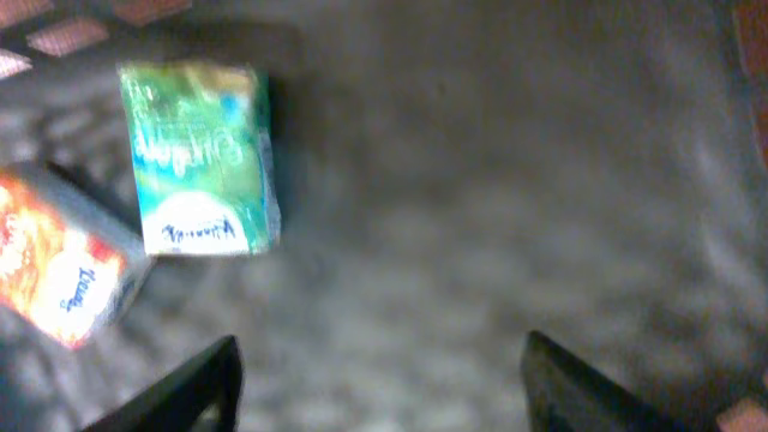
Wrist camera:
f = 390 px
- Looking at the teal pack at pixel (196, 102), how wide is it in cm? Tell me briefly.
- Close to 4.9 cm.
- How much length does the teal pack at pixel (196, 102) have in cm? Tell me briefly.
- Best guess, 7.1 cm.
